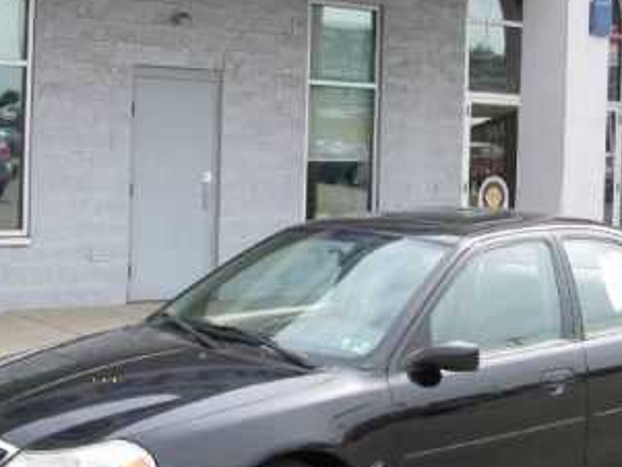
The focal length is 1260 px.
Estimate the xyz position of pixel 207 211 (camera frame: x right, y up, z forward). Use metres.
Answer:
(-1.04, 0.22, 12.71)

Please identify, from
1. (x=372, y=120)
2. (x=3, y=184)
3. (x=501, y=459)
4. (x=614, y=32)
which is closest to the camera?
(x=501, y=459)

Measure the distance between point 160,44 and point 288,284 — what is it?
269 inches

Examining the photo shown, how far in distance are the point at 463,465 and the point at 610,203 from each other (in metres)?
12.2

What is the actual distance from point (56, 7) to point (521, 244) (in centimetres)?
694

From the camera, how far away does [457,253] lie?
547 centimetres

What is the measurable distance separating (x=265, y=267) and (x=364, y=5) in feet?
26.8

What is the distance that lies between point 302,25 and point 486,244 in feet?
25.8

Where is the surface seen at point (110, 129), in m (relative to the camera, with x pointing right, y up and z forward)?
(-1.89, 0.99, 11.89)

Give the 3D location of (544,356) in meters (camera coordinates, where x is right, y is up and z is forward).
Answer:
(1.02, -0.54, 5.54)

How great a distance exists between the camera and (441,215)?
20.2 feet

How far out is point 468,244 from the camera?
554 cm

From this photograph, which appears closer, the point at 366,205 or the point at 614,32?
the point at 366,205

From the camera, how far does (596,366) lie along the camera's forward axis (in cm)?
573

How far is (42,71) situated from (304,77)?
9.62 ft

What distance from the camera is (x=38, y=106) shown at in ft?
37.7

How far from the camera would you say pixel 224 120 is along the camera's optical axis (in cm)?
1263

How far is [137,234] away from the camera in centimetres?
1226

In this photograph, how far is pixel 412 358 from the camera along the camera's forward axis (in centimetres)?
504

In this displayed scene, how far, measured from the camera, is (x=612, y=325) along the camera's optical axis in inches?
235

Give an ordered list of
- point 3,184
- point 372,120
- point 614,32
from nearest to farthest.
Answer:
point 3,184 → point 372,120 → point 614,32

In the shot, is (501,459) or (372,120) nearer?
(501,459)

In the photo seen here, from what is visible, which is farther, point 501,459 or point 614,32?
point 614,32
